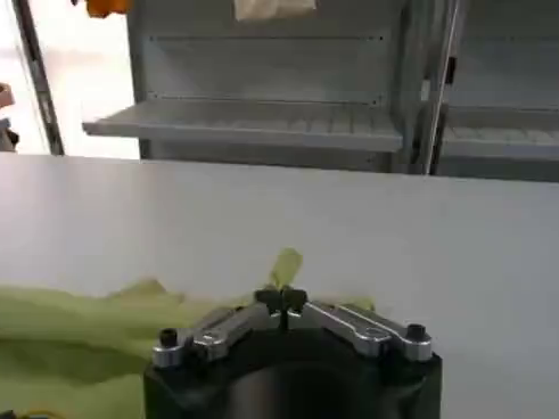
> The spot at [438, 269] closer than the spot at [356, 30]? Yes or no?
yes
> The spot at [318, 186] closer than the spot at [111, 62]? Yes or no?
yes
> The spot at [153, 92] closer than the spot at [476, 369]? Yes or no?
no
> Compute the depth of the spot at [528, 397] in camera coordinates. Tell me briefly.
8.2 inches, roughly.
